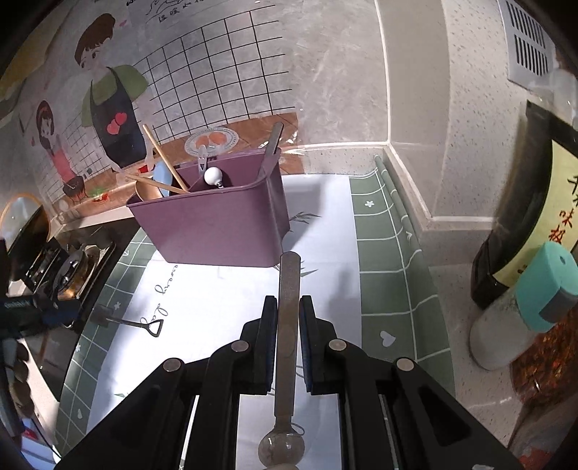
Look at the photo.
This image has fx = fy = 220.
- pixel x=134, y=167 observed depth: 416 millimeters
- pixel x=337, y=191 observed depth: 331 millimeters
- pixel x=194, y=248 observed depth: 249 millimeters
